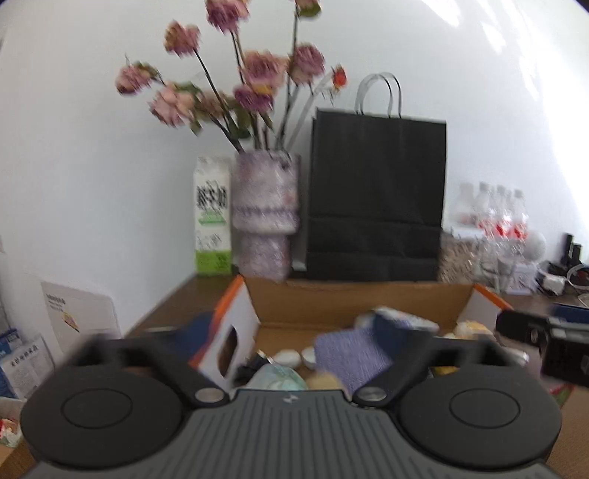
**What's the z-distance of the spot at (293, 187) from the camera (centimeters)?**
50.3

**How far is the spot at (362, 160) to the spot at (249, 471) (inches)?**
19.6

